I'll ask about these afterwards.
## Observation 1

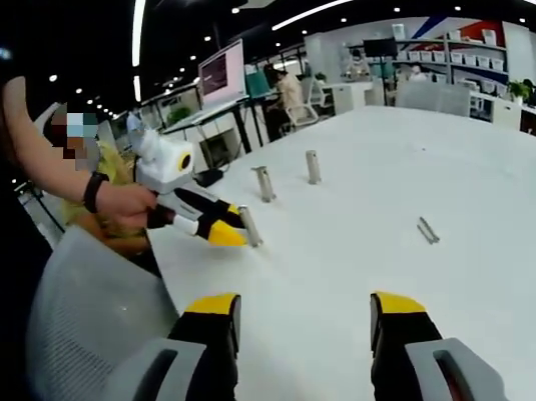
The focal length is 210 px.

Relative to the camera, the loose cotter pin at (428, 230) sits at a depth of 0.22 m.
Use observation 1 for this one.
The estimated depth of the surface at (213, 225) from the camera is 0.26 m.
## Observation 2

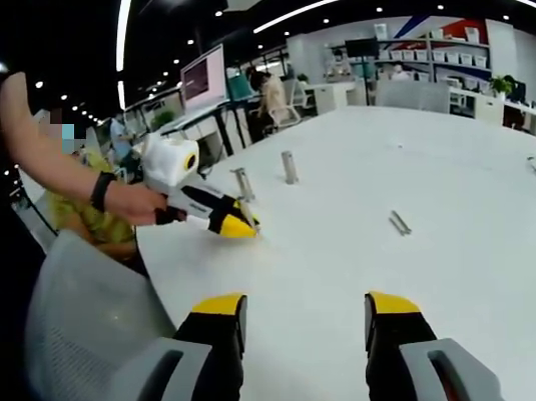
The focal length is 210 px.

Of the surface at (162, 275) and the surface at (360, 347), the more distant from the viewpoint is the surface at (162, 275).
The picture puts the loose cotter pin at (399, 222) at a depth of 0.25 m.
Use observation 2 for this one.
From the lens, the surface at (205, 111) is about 0.68 m away.
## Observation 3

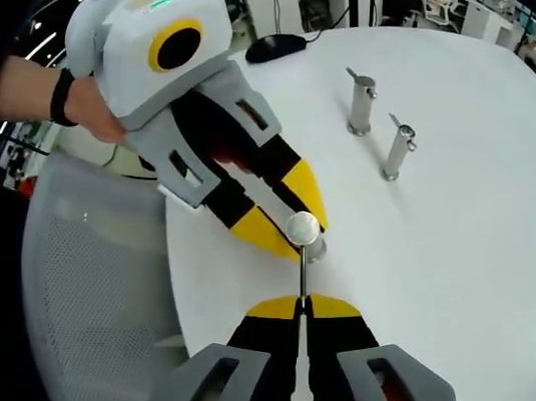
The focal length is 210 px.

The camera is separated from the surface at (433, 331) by 0.11 m.
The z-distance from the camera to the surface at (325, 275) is 0.16 m.
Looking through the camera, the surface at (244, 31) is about 2.10 m away.
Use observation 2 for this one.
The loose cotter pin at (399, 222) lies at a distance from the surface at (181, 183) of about 0.31 m.
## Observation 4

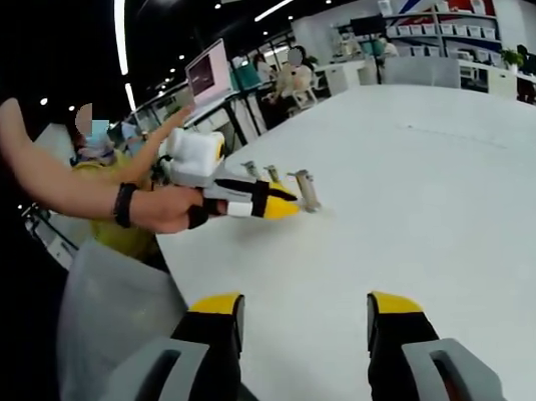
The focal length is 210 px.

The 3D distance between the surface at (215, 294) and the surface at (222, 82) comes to 0.76 m.
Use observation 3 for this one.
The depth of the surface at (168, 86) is 0.08 m.
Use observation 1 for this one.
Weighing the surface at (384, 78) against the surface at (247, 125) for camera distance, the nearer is the surface at (247, 125).
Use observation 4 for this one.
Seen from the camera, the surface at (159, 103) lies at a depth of 4.46 m.
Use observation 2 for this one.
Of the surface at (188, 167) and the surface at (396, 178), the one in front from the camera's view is the surface at (188, 167).
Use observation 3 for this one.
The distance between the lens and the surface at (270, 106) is 0.25 m.
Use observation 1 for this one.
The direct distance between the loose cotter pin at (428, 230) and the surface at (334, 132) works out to 0.52 m.
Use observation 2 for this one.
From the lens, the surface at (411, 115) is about 0.71 m away.
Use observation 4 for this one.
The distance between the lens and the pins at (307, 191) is 0.30 m.
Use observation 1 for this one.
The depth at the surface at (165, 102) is 4.66 m.
